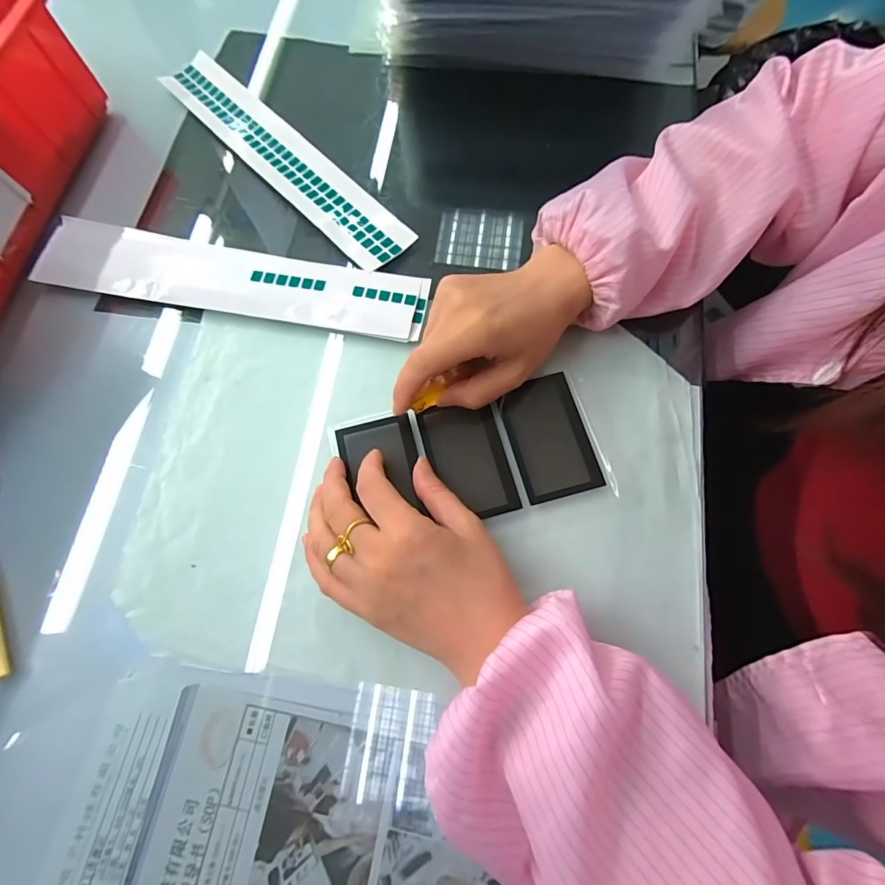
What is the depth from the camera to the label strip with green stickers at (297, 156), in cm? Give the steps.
Edges: (179, 71), (396, 258)
True size parallel to the image plane ≈ 24.7 cm
Size in the image = √((396 - 179)² + (258 - 71)²) = 286 px
Focal length ≈ 430 px
Distance = focal length × true size / size in the image = 430 × 24.7 / 286 = 37.1 cm
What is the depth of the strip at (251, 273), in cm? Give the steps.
Edges: (43, 247), (424, 314)
True size parallel to the image plane ≈ 29.9 cm
Size in the image = √((424 - 43)² + (314 - 247)²) = 387 px
Distance = focal length × true size / size in the image = 430 × 29.9 / 387 = 33.2 cm
